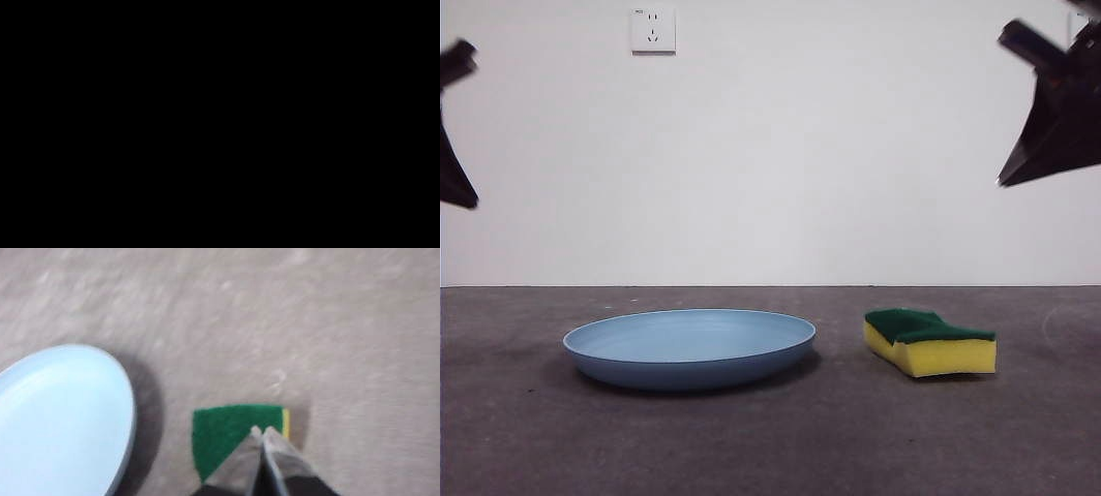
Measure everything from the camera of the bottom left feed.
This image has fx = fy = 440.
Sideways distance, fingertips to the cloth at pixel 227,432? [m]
left 0.024

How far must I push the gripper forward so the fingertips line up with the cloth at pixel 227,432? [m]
0.145

